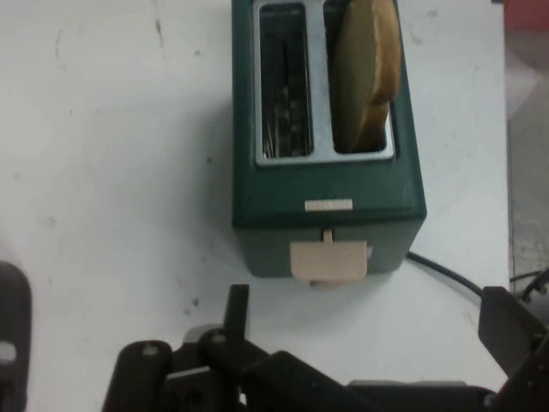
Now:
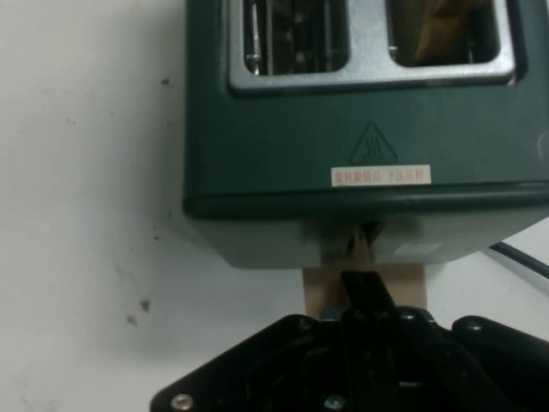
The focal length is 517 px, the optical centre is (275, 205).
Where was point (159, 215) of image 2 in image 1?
[205, 245]
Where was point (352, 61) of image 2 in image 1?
[315, 151]
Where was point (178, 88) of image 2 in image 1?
[218, 163]
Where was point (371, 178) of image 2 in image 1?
[324, 205]
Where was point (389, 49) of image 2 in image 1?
[333, 145]
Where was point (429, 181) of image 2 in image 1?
[351, 207]
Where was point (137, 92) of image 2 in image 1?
[191, 166]
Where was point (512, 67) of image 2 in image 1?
[393, 154]
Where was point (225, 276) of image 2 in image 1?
[248, 284]
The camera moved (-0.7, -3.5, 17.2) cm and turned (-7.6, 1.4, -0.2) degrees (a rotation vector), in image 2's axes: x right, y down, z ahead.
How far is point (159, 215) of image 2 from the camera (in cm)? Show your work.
In image 1: (205, 245)
Lens distortion: small
Without the rotation = (205, 245) rotated by (7.6, -1.4, 0.2) degrees = (192, 176)
Parallax in y = 176 − 215 = -39 px
Pixels from centre = 176 − 205 = -29 px
Depth = (focal length × move down − pixels from centre × move ahead) / parallax = (517 × (-3.5) − (-29) × 17.2) / (-39) = (-1809.5 − (-498.8)) / (-39) = -1310.7 / (-39) = 33.6 cm
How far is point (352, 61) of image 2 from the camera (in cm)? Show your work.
In image 1: (315, 151)
Lens distortion: small
Without the rotation = (315, 151) rotated by (7.6, -1.4, 0.2) degrees = (303, 81)
Parallax in x = 303 − 352 = -49 px
Pixels from centre = 303 − 275 = 28 px
Depth = (focal length × move right − pixels from centre × move ahead) / parallax = (517 × (-0.7) − 28 × 17.2) / (-49) = (-361.9 − 481.6) / (-49) = -843.5 / (-49) = 17.2 cm
